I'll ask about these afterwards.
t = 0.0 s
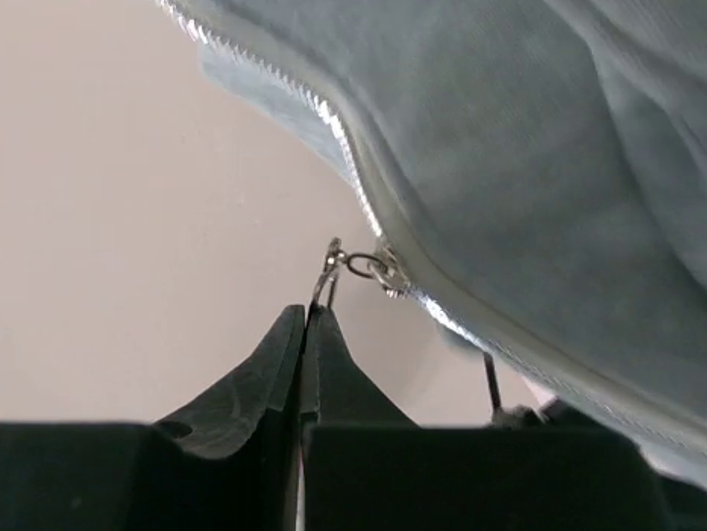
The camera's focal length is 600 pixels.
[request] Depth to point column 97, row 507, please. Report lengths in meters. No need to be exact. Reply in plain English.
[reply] The distance between the camera and point column 97, row 507 comes out to 0.03 m.
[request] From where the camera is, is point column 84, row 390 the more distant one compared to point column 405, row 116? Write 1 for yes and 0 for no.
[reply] 1
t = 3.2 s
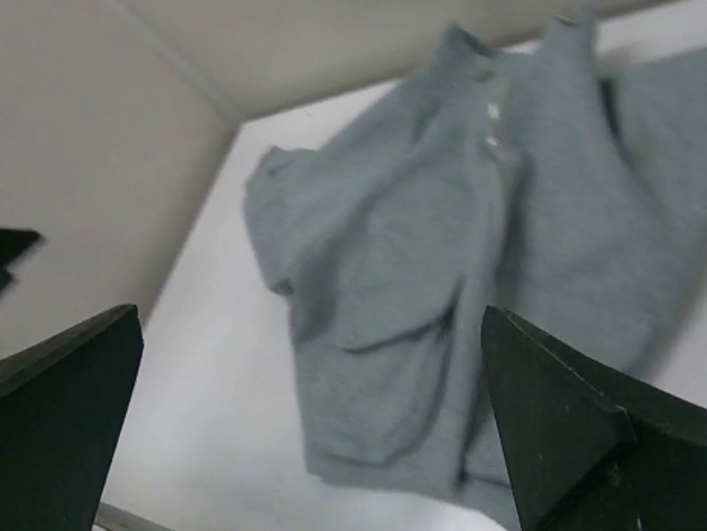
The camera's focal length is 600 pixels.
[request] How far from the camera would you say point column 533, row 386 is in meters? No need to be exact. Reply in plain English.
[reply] The camera depth at point column 533, row 386 is 0.11 m.
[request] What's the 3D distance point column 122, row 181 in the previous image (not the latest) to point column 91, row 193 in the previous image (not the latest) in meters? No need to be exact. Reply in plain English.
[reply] The distance from point column 122, row 181 in the previous image (not the latest) to point column 91, row 193 in the previous image (not the latest) is 0.04 m.
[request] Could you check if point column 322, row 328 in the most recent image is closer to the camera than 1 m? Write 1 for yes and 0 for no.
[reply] 1
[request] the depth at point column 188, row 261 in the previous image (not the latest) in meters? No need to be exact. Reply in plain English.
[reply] The z-distance from the camera to point column 188, row 261 in the previous image (not the latest) is 0.67 m.
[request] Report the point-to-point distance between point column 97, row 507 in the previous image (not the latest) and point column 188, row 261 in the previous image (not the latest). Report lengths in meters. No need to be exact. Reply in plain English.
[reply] The distance of point column 97, row 507 in the previous image (not the latest) from point column 188, row 261 in the previous image (not the latest) is about 0.66 m.
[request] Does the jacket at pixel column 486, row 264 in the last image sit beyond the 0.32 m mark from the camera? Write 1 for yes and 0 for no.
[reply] 1
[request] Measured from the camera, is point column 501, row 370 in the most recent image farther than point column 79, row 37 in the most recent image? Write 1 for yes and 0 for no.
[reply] 0
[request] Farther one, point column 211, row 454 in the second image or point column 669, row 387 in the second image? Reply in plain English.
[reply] Checking point column 211, row 454 in the second image against point column 669, row 387 in the second image, the farther from the camera turns out to be point column 211, row 454 in the second image.
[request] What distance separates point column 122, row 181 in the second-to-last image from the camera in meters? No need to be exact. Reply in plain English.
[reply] Relative to the camera, point column 122, row 181 in the second-to-last image sits at a depth of 0.65 m.
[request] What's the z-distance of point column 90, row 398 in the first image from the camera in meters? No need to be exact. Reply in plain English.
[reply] The depth of point column 90, row 398 in the first image is 0.67 m.
